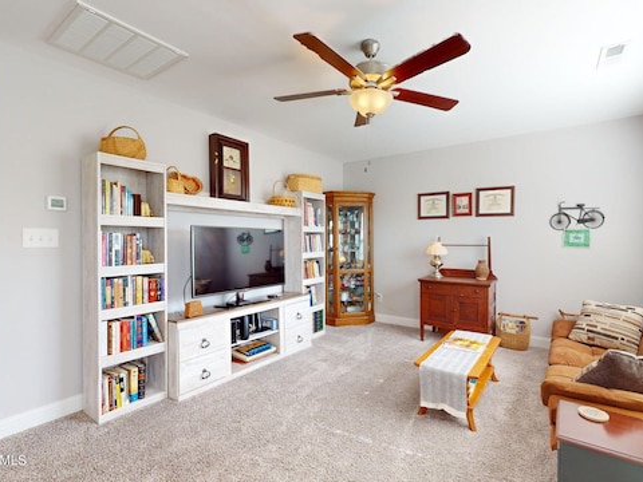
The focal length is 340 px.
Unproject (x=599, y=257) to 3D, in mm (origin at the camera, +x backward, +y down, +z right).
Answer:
(-3318, 178, 2977)

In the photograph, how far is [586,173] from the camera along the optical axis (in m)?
3.38

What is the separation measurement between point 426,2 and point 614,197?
309cm

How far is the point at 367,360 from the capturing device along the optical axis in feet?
11.0

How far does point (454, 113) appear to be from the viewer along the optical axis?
3.14m

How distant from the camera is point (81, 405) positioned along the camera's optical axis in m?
2.61

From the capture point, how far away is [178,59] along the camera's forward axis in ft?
7.74

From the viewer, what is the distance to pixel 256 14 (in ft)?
6.00

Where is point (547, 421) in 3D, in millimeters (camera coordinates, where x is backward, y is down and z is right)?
(-2144, 1223, 1539)

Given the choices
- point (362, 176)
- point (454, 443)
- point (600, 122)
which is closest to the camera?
point (454, 443)

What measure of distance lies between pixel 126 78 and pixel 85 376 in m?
2.22

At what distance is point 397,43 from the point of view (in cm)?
202

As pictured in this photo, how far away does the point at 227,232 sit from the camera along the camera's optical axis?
10.7 ft

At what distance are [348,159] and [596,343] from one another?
385 centimetres

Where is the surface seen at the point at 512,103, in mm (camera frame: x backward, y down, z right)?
(-2895, -1246, 1743)

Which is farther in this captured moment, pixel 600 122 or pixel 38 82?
pixel 600 122

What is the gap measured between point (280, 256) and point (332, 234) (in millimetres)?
1067

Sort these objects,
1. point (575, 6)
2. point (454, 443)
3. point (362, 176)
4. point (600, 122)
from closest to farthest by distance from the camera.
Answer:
point (575, 6) → point (454, 443) → point (600, 122) → point (362, 176)

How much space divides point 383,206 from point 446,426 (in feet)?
10.7

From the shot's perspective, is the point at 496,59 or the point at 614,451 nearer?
the point at 614,451

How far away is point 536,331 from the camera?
3672 millimetres

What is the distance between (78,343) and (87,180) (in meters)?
1.18

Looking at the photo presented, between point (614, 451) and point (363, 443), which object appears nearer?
point (614, 451)
